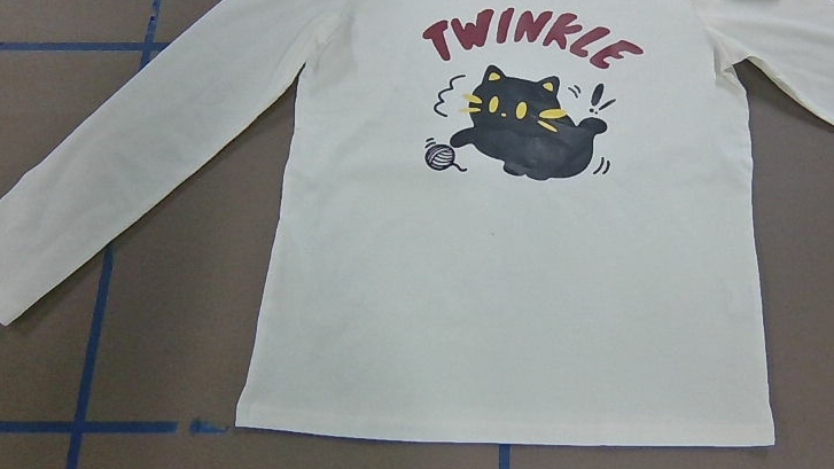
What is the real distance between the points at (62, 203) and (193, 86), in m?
0.176
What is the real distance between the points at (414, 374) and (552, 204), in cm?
21.5
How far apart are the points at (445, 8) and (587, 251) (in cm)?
32.2
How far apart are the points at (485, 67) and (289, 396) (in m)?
0.391
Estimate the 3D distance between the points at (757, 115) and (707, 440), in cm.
34.2
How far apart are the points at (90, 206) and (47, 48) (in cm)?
20.3
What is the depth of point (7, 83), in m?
0.872
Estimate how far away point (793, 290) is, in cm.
80.5
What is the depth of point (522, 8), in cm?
91.5
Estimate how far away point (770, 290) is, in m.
0.806
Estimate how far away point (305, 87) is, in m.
0.873
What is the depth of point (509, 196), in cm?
83.3
